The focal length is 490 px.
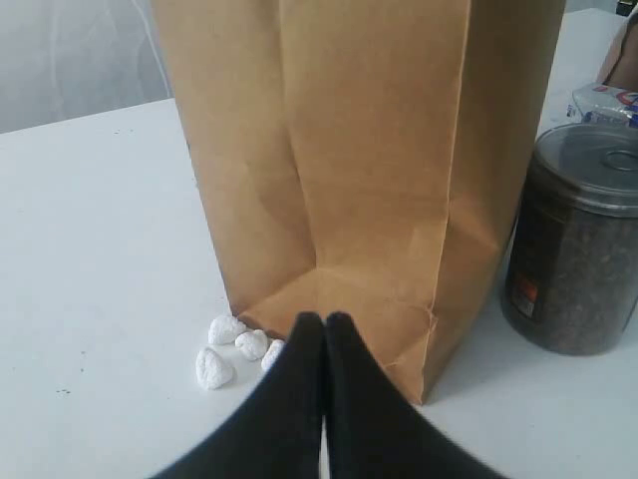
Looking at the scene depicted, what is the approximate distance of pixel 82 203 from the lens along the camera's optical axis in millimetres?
477

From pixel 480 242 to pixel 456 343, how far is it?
0.078 meters

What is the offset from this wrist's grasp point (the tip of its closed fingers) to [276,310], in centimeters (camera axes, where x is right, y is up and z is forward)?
(-2.7, -2.6, 18.6)

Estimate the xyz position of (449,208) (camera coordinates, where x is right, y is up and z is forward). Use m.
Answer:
(0.053, 0.004, 0.198)

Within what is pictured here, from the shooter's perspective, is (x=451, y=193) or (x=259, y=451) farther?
(x=451, y=193)

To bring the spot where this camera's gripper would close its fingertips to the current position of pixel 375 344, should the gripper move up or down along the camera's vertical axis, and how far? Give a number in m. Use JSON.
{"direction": "down", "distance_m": 0.037}

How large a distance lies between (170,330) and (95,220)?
6.86 inches

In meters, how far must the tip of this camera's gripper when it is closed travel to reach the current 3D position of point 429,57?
0.102

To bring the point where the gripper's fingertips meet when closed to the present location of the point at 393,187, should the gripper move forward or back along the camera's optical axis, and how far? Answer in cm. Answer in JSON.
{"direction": "forward", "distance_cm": 8.3}

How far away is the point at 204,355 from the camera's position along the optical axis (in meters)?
0.306

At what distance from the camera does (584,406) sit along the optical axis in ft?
0.871

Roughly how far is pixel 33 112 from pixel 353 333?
73.7 cm

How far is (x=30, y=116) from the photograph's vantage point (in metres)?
0.694

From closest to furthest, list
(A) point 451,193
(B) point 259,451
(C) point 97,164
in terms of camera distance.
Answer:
(B) point 259,451 → (A) point 451,193 → (C) point 97,164

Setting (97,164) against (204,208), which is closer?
(204,208)

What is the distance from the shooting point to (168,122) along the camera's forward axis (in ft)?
2.048

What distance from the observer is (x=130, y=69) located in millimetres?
714

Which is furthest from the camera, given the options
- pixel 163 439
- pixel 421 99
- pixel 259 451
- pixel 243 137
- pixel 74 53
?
pixel 74 53

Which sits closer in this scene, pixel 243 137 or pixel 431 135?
pixel 431 135

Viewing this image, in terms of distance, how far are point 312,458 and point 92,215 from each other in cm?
44.6

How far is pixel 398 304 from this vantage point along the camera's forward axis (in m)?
0.242

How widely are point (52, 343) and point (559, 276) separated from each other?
1.045 feet

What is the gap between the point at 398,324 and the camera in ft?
0.819

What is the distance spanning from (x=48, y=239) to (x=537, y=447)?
1.314 feet

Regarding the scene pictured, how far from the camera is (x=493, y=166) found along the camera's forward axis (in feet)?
0.644

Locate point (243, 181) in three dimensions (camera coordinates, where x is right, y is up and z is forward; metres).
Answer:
(-0.037, 0.018, 0.243)

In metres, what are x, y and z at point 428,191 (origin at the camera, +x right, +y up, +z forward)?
(0.044, 0.011, 0.196)
